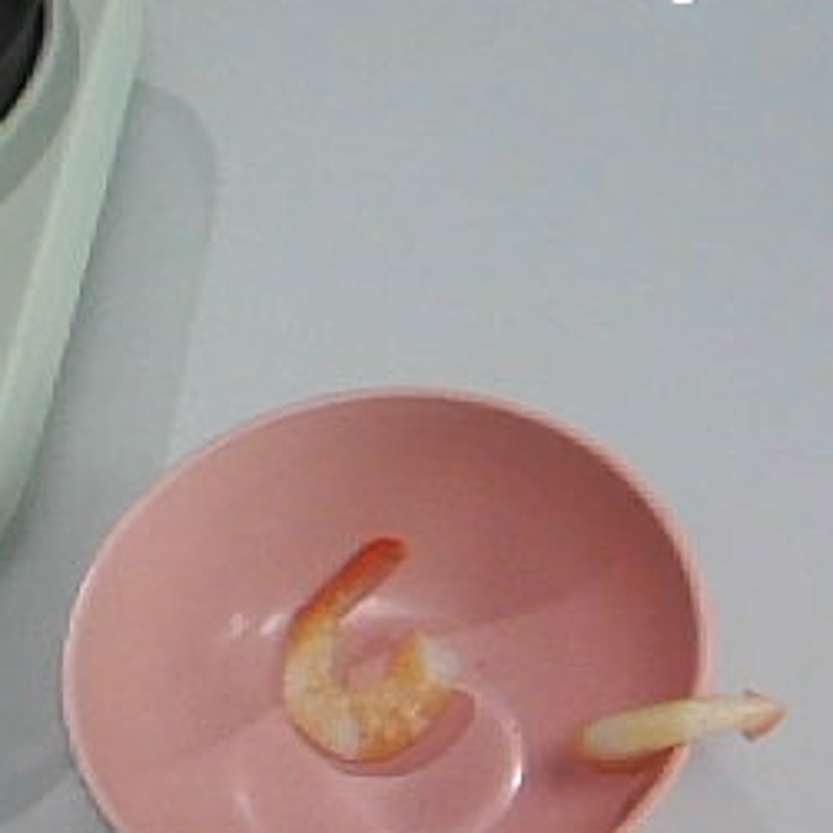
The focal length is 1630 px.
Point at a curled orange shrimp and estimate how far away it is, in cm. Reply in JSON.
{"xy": [356, 725], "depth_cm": 38.6}
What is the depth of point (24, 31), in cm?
41.6
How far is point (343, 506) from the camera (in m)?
0.391
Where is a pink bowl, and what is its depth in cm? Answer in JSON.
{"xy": [549, 569], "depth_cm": 38.9}
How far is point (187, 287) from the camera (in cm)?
47.3
